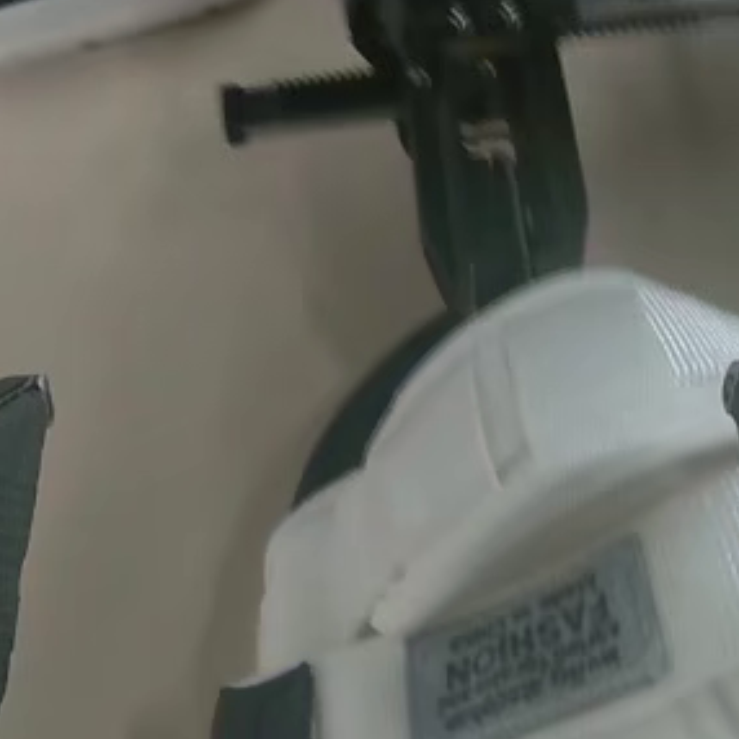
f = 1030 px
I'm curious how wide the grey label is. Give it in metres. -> 0.017
